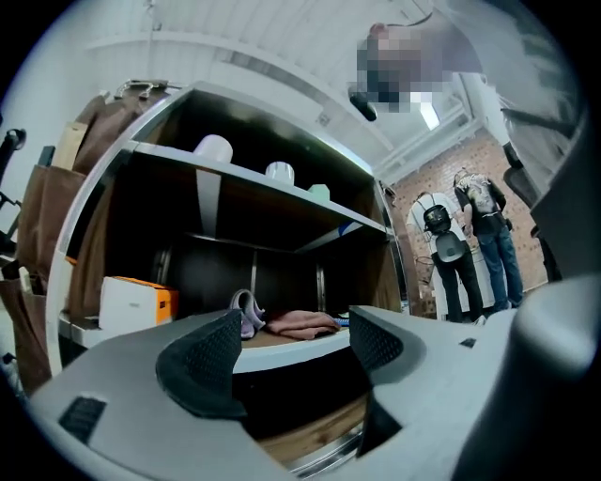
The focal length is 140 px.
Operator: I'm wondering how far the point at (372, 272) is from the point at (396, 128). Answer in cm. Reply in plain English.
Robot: About 281.4 centimeters, straight-line.
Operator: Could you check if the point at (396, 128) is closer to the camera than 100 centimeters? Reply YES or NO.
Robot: NO
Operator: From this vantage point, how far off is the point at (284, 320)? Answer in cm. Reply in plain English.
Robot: It's about 28.4 centimeters away.
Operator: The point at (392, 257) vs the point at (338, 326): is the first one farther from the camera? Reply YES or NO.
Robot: YES
